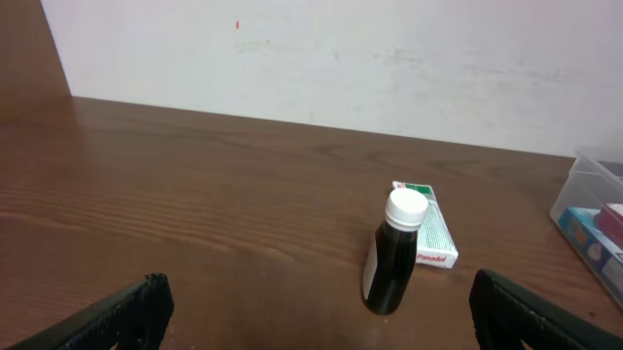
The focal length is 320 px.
**Question:** How far away from the viewer does the spot at x=334, y=286 sit? (Unit: inches)
**Answer:** roughly 11.8 inches

**Question:** what depth is the spot at x=64, y=100 at
(Unit: inches)
**Answer:** roughly 24.8 inches

**Question:** I want to know how far the spot at x=371, y=34 is from the camera. (Unit: inches)
**Answer:** roughly 20.5 inches

**Question:** The spot at x=141, y=320 is how far from the spot at x=50, y=83? (Unit: inches)
**Answer:** roughly 28.8 inches

**Question:** If I'm looking through this camera, how far away is the spot at x=602, y=234? (Unit: inches)
**Answer:** roughly 13.7 inches

**Question:** I'd like the distance from the camera to the spot at x=450, y=317. (Unit: inches)
**Answer:** roughly 11.1 inches

**Question:** Would you say the spot at x=141, y=320 or the spot at x=50, y=83 is farther from the camera?
**Answer:** the spot at x=50, y=83

